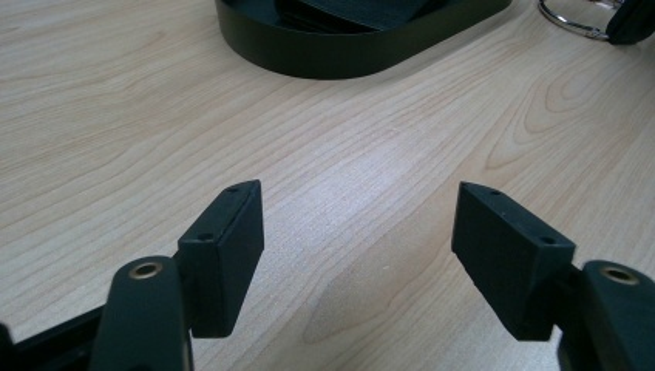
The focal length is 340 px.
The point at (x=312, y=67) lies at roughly 209 millimeters from the camera.
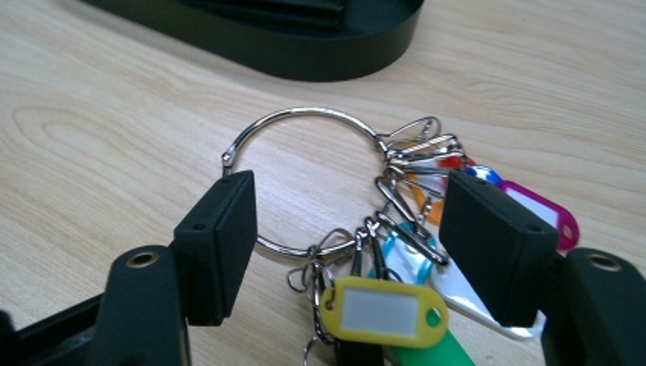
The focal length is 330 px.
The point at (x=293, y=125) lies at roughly 185 millimeters from the camera.
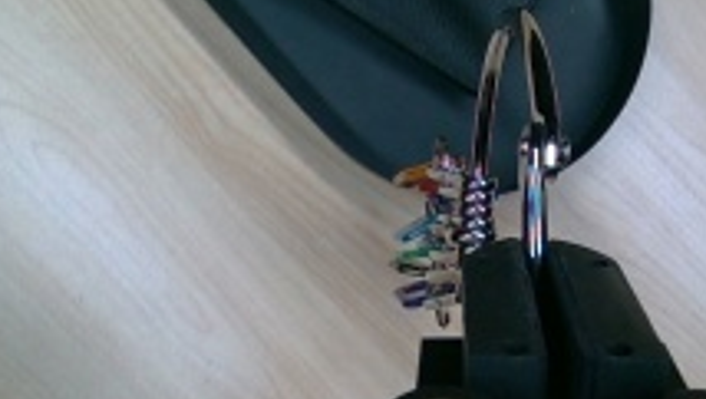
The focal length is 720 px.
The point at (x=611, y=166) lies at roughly 319 millimeters from the camera.
